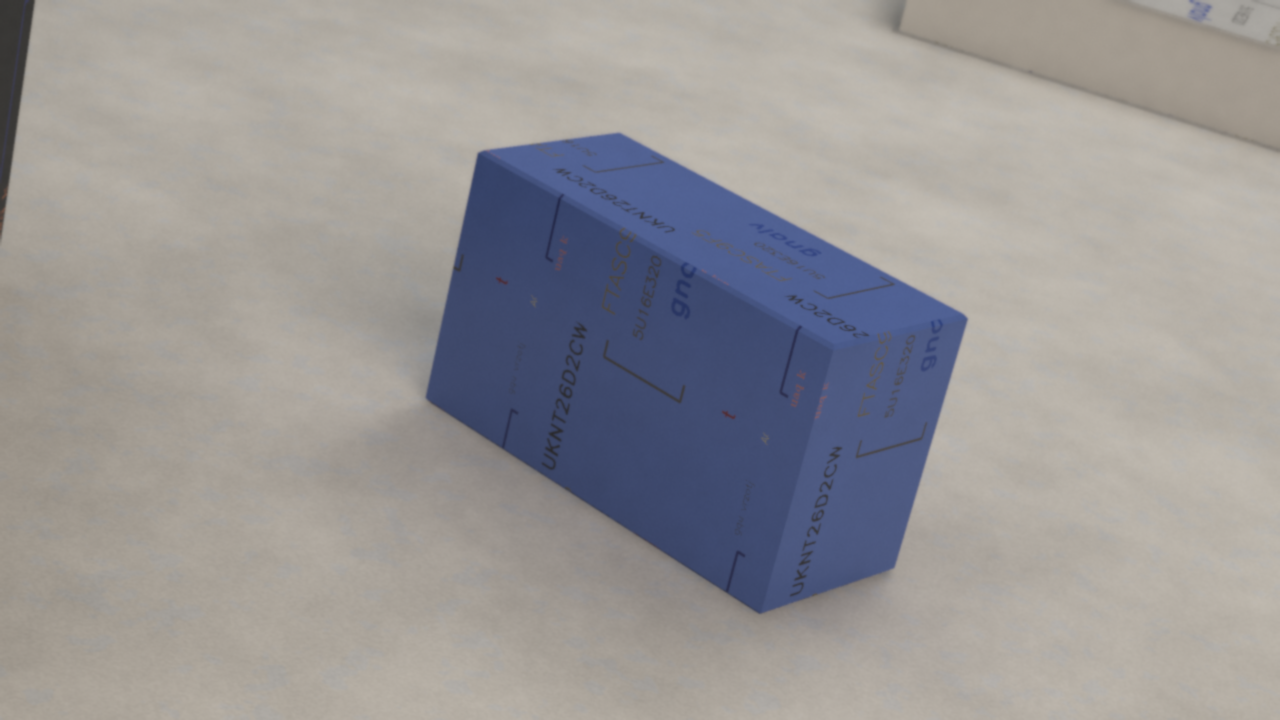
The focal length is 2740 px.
[request] Where along the depth axis is the box located at (x=692, y=365), counting from the camera? Reply in plain English.
[reply] Its depth is about 50.2 centimetres.
[request] Could you work out the distance between the box located at (x=692, y=365) and the spot at (x=931, y=478)? Reply in plain English.
[reply] I get 9.2 centimetres.
[request] Quick one: depth of the spot at (x=235, y=434)? Reply in plain English.
[reply] Roughly 52.0 centimetres from the viewpoint.
[request] Depth reading at the spot at (x=522, y=238)? Reply in plain English.
[reply] 52.7 centimetres or so.
[request] Give me the depth of the spot at (x=69, y=159). Reply in plain English.
[reply] I'd estimate 62.9 centimetres.
[request] What's the depth of the spot at (x=534, y=443) in this frame? Reply in plain English.
[reply] Close to 53.3 centimetres.
[request] Camera distance of the spot at (x=618, y=159)? Reply in plain English.
[reply] Around 54.4 centimetres.
[request] At what distance from the camera does the spot at (x=931, y=478) appear? Reply in plain English.
[reply] Depth: 57.4 centimetres.
